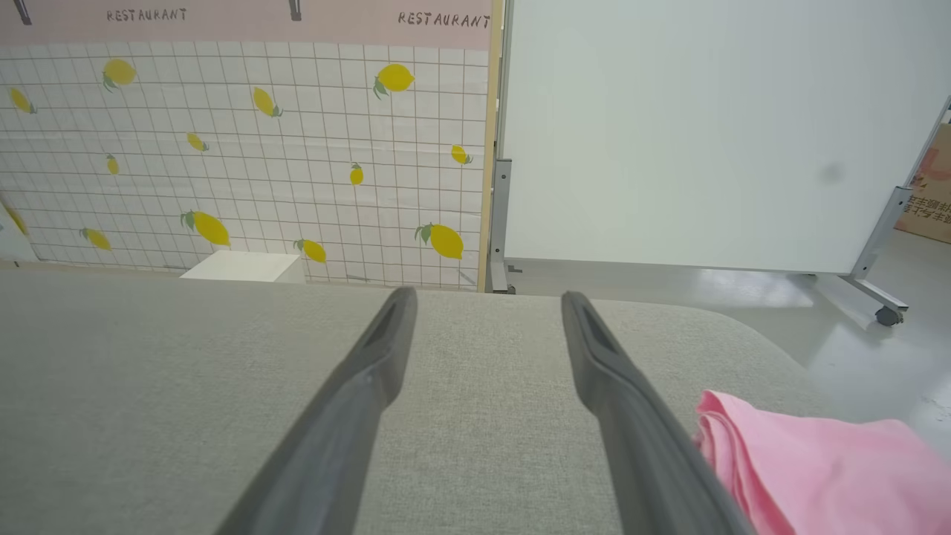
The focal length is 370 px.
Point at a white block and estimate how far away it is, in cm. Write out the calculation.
Position in the image: (229, 264)
Opposite edges: (198, 264), (302, 268)
Apparent size = √((302 - 198)² + (268 - 264)²) = 104 px
Actual size ≈ 23.5 cm
Depth = focal length × actual size / apparent size = 370 × 23.5 / 104 = 83.6 cm
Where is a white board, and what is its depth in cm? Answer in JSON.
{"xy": [721, 121], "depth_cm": 88.3}
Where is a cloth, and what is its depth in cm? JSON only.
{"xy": [764, 450], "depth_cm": 18.3}
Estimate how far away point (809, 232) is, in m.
1.010
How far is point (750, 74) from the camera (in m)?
0.832
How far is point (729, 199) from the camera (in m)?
0.975
